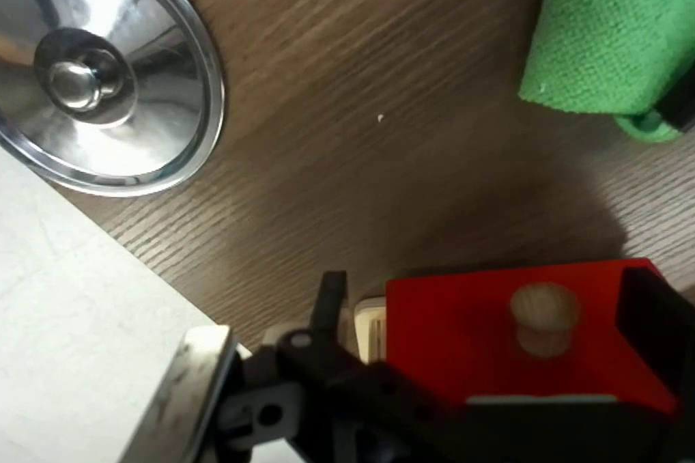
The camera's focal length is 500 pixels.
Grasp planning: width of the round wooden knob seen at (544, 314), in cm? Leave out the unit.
2.2
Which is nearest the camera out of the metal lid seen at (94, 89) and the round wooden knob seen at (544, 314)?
round wooden knob
